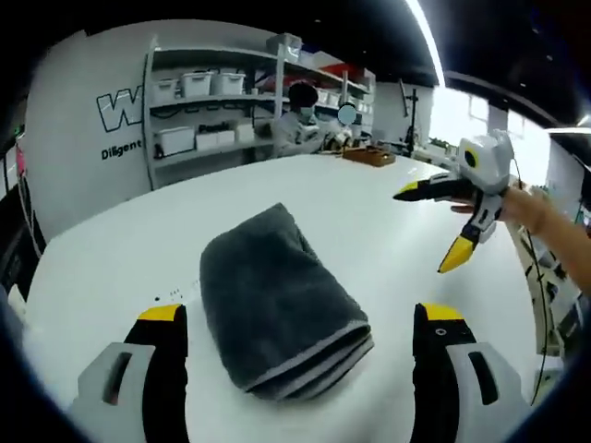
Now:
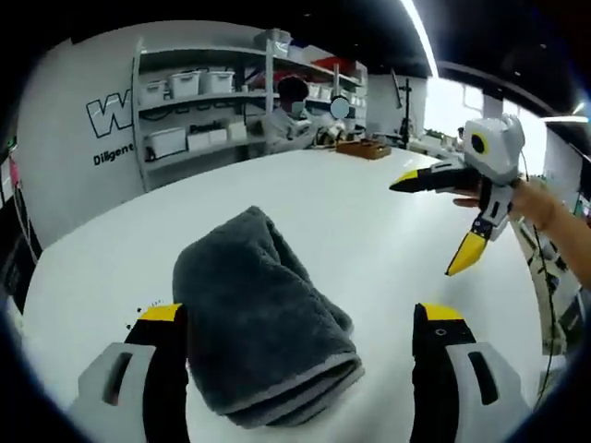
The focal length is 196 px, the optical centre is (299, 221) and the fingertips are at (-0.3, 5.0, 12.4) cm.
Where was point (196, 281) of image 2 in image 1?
[225, 269]
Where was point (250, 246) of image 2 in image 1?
[279, 236]
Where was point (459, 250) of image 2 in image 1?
[450, 251]
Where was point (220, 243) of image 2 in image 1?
[250, 233]
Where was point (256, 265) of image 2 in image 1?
[284, 252]
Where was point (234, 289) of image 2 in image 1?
[261, 274]
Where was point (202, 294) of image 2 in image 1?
[231, 280]
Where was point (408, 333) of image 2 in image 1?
[409, 333]
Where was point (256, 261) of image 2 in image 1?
[284, 249]
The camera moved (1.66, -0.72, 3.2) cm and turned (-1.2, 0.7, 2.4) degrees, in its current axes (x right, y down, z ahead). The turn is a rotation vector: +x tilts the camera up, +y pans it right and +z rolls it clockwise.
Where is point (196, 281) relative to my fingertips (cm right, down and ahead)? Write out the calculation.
Match in image 1: (225, 269)
Lens distortion: too large to triangulate
Depth ≈ 13.7 cm
Right of the camera ≈ -8.3 cm
Down from the camera ≈ 4.9 cm
From the fingertips = (right, down, depth) - fingertips = (-8.3, 4.9, 13.7) - (-0.3, 5.0, 12.4) = (-8.0, -0.1, 1.3) cm
Is that point where the fingertips would close? no
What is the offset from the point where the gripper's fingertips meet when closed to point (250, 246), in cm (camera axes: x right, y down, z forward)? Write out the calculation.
Match in image 1: (279, 236)
Lens distortion: small
Without the rotation = (279, 236) rotated by (1.2, -0.7, -2.4) degrees = (277, 233)
Disparity in x = 277 - 250 = 27 px
Pixels from centre = 277 - 299 = -22 px
Depth = (focal length · move right - pixels from centre · move ahead) / disparity = (196 · 1.66 - (-22) · 3.2) / 27 = (325.36 - (-70.4)) / 27 = 395.76 / 27 = 14.7 cm
Right of the camera = (x - centre x) · depth / focal length = (250 - 299) · 14.7 / 196 = -3.7 cm
Down from the camera = (y - centre y) · depth / focal length = (246 - 221) · 14.7 / 196 = 1.9 cm
From the fingertips = (right, down, depth) - fingertips = (-3.7, 1.9, 14.7) - (-0.3, 5.0, 12.4) = (-3.4, -3.1, 2.3) cm
Is that point where the fingertips would close? no
